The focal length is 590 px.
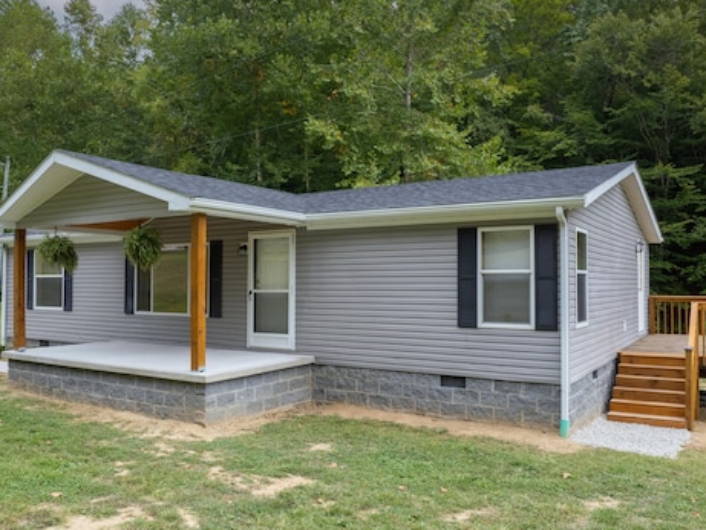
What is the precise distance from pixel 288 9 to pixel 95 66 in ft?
36.9

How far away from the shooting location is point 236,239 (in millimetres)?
8819

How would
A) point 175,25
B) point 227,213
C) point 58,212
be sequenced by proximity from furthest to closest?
point 175,25 > point 58,212 > point 227,213

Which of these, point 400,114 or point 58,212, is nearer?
point 58,212

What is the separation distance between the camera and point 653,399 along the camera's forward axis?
756cm

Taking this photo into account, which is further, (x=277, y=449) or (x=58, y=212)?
(x=58, y=212)

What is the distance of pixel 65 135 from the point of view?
74.9 feet

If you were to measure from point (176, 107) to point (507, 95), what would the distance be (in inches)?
426

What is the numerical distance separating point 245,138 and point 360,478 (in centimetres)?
1519

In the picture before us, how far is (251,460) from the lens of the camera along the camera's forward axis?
17.3ft

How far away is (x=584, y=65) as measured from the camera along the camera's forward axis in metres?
17.8

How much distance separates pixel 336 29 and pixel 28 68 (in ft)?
44.9

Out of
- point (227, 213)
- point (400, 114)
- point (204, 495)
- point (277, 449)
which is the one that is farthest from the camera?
point (400, 114)

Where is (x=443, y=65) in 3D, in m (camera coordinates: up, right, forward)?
(5.77, 2.60, 17.08)

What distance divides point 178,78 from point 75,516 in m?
17.3

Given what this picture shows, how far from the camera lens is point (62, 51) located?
76.7ft

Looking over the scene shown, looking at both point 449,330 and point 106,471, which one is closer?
point 106,471

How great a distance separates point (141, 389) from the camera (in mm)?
7111

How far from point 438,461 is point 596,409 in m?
3.19

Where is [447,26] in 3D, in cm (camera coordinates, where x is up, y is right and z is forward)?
(681, 271, 1691)

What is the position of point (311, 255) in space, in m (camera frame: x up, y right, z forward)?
(0.14, -0.58, 8.23)

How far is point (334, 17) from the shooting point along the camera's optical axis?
679 inches

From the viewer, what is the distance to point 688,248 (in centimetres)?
1648
